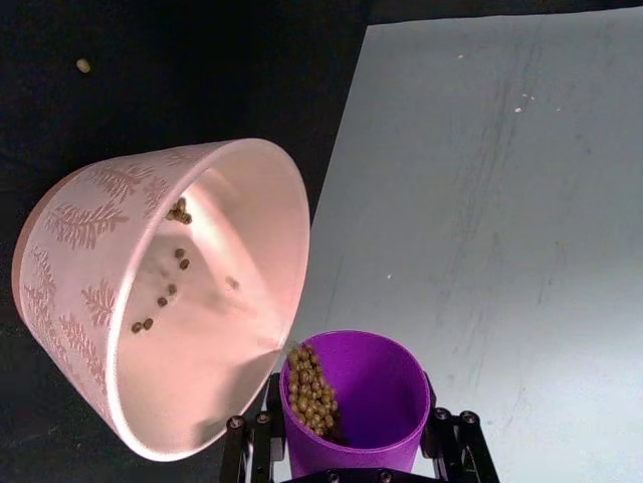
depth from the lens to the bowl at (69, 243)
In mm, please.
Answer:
129
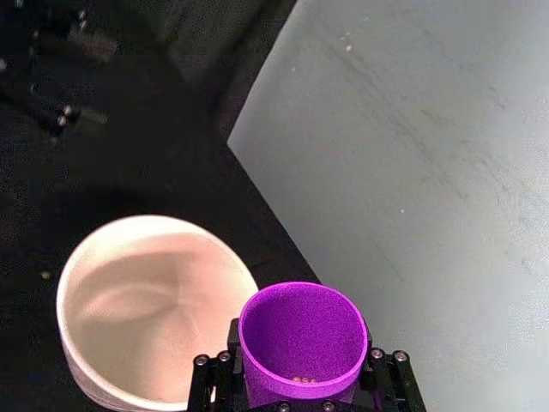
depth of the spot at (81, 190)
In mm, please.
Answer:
327
